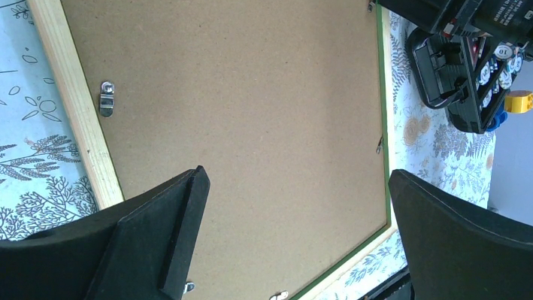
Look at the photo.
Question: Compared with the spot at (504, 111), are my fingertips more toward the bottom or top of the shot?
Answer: Bottom.

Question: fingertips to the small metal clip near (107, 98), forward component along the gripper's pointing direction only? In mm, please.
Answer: 73 mm.

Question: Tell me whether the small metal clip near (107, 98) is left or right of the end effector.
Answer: Left.

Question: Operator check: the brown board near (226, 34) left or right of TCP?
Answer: Left.

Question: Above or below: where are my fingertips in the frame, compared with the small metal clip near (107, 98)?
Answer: Below.

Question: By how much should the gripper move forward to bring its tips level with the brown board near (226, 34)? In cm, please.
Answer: 14.8 cm.

